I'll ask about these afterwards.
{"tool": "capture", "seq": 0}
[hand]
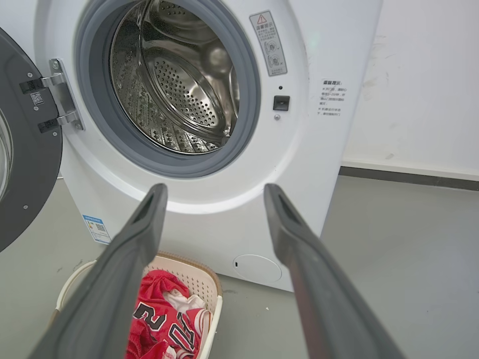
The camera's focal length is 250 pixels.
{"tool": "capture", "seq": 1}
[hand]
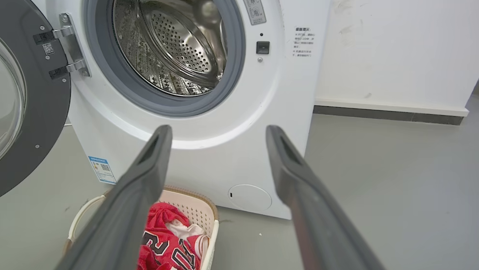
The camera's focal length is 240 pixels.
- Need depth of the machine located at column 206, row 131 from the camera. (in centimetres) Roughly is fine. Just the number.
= 55
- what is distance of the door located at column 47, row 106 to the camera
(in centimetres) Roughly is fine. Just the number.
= 45
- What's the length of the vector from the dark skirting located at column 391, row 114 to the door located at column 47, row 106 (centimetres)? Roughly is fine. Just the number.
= 120
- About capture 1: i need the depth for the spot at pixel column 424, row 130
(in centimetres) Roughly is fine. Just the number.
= 103
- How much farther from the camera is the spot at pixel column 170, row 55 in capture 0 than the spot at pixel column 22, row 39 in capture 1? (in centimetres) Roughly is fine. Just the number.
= 35
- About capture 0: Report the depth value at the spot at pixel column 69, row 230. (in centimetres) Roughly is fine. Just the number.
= 79
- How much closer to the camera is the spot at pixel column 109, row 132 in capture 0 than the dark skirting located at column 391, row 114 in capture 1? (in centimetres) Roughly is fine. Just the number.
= 58
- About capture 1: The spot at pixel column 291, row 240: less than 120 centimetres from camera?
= Yes
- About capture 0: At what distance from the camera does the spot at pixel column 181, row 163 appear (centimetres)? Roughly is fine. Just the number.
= 50
